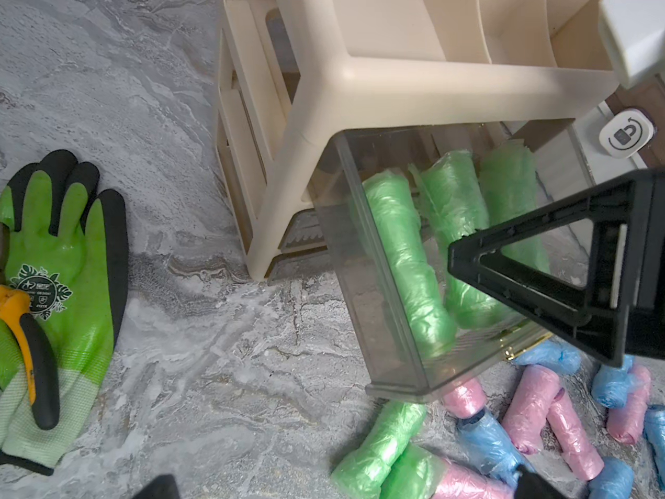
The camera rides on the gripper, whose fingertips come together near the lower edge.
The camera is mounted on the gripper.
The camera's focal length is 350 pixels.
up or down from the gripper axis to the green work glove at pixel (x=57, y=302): down
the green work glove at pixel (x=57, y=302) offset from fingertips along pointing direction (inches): 7.4
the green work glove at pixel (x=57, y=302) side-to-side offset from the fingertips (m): left 0.236
